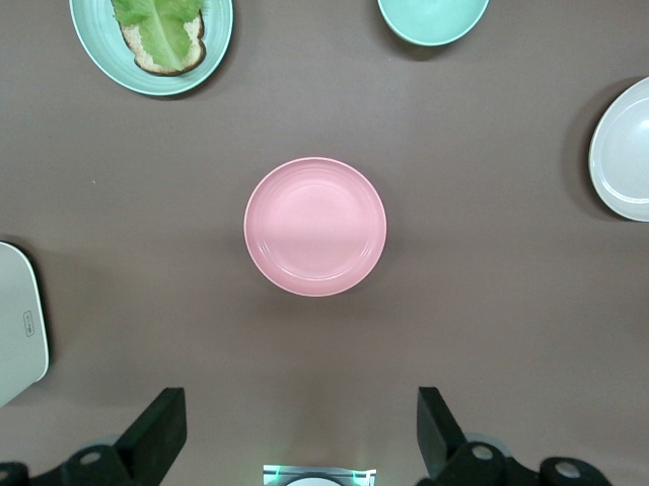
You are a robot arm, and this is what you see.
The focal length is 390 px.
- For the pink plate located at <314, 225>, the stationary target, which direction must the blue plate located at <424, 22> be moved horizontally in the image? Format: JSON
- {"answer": "left"}
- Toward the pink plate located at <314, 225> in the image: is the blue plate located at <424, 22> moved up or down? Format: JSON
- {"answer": "down"}
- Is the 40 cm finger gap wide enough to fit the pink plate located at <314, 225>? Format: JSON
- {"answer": true}
